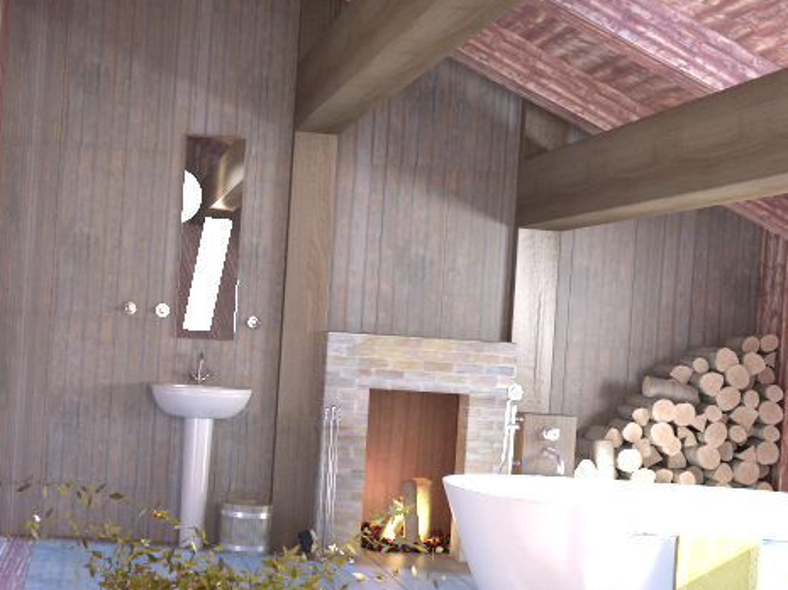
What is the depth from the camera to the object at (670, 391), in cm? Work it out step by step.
Edges: (642, 383), (699, 396)
Physical size across the line of sight ≈ 33.8 cm
Apparent size = √((699 - 642)² + (396 - 383)²) = 58 px
Focal length ≈ 1500 px
Distance = focal length · physical size / apparent size = 1500 · 33.8 / 58 = 874.1 cm
